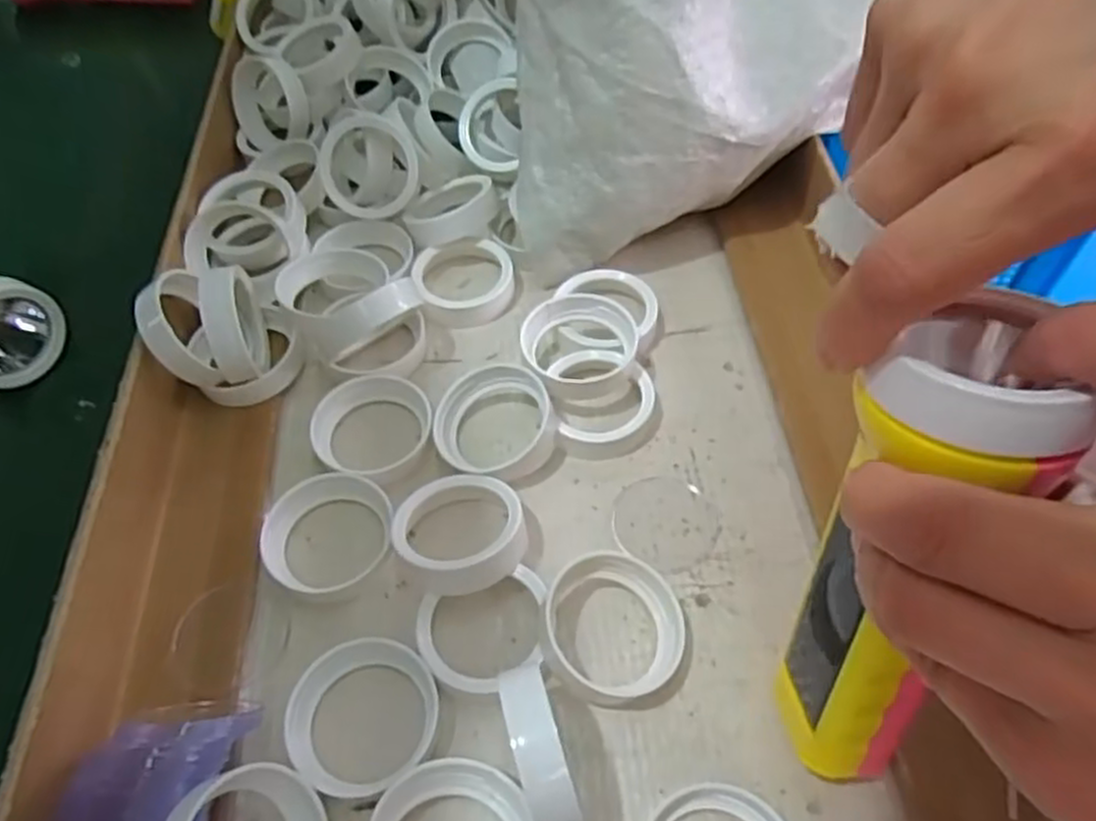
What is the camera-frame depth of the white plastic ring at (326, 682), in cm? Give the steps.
Edge pixels: (363, 637), (363, 800)
Actual size parallel to the image plane ≈ 5.8 cm
Size in pixels = 800 - 637 = 163 px
Focal length ≈ 770 px
Distance from the camera = focal length × actual size / size in pixels = 770 × 5.8 / 163 = 27.4 cm
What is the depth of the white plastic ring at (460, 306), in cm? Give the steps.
Edge pixels: (410, 276), (515, 276)
Actual size parallel to the image plane ≈ 5.5 cm
Size in pixels = 515 - 410 = 105 px
Distance from the camera = focal length × actual size / size in pixels = 770 × 5.5 / 105 = 40.3 cm
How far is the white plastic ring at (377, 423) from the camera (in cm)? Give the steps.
Edge pixels: (308, 429), (431, 429)
Actual size parallel to the image plane ≈ 5.6 cm
Size in pixels = 431 - 308 = 123 px
Distance from the camera = focal length × actual size / size in pixels = 770 × 5.6 / 123 = 35.1 cm
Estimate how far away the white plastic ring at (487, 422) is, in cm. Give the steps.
Edge pixels: (432, 424), (556, 424)
Actual size parallel to the image plane ≈ 5.5 cm
Size in pixels = 556 - 432 = 124 px
Distance from the camera = focal length × actual size / size in pixels = 770 × 5.5 / 124 = 34.2 cm
